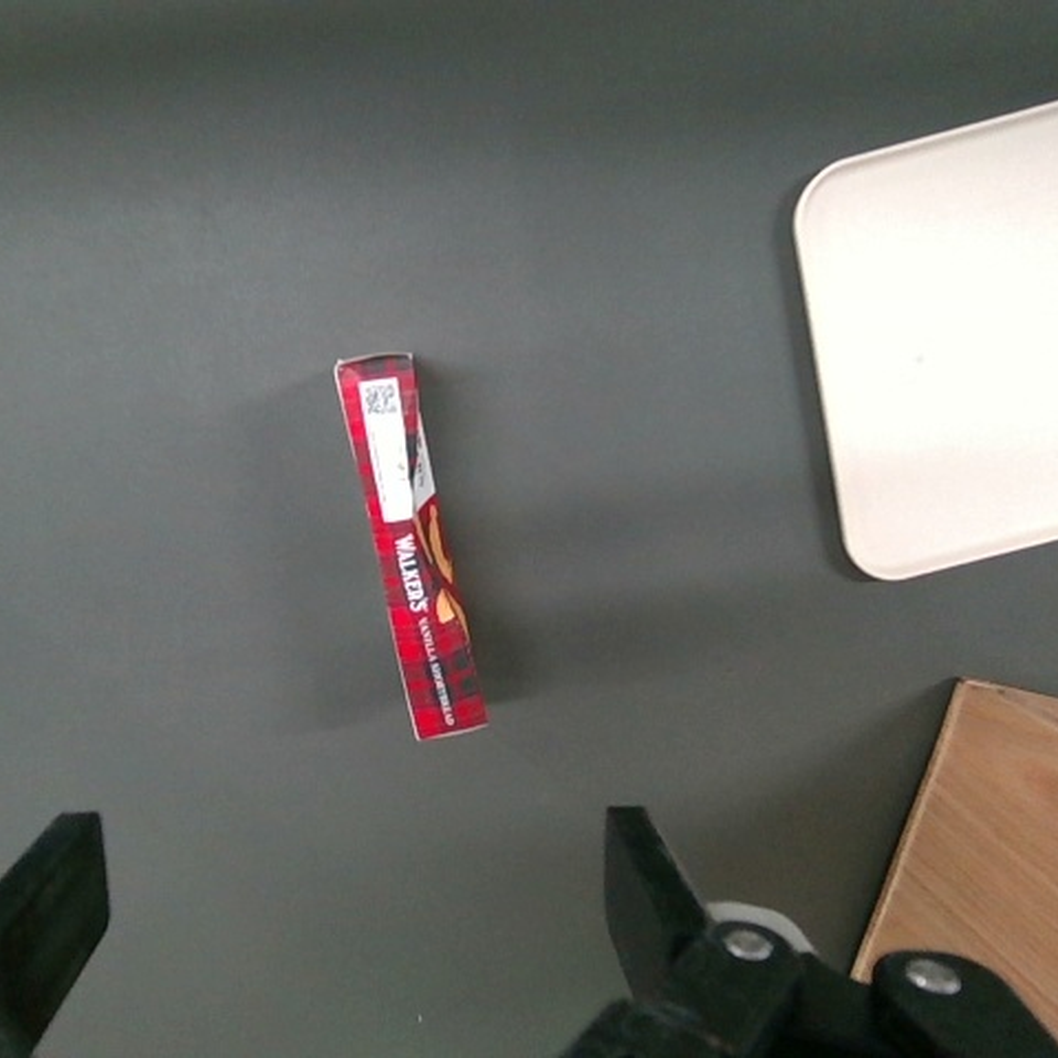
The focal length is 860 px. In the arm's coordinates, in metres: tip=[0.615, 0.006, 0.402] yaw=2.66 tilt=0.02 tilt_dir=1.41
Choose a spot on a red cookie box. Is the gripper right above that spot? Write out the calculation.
Red cookie box: at (413, 547)
Spot straight below the gripper: (381, 536)
Offset right in the picture ≈ 0.016 m
Offset up in the picture ≈ -0.006 m
Picture right, in the arm's axes = (cos(yaw), sin(yaw)) = (cos(2.66), sin(2.66)) = (-0.886, 0.463)
Picture up, in the arm's axes = (-sin(yaw), cos(yaw)) = (-0.463, -0.886)
Move = offset right × picture right + offset up × picture up = 0.016 × (-0.886, 0.463) + (-0.006) × (-0.463, -0.886) = (-0.011, 0.013) m
New position = tip + move = (0.615, 0.006) + (-0.011, 0.013) = (0.604, 0.019) m
Distance to move = √((-0.011)² + 0.013²) = 0.017 m
Lined up (within 0.02 m)? 0.017 < 0.02, so yes
